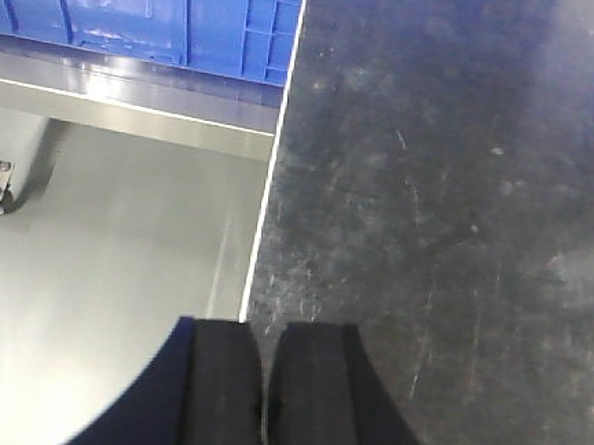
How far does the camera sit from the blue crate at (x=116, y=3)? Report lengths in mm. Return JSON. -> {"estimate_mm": 724}
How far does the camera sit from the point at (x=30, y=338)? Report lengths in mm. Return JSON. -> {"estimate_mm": 1060}
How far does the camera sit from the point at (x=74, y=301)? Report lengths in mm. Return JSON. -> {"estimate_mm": 1097}
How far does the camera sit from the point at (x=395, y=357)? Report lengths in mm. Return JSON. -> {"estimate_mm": 251}
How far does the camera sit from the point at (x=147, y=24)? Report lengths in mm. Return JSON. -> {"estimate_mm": 746}
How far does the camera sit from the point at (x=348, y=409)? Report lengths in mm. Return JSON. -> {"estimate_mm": 95}
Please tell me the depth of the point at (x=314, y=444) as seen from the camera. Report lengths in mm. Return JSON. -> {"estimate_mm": 88}
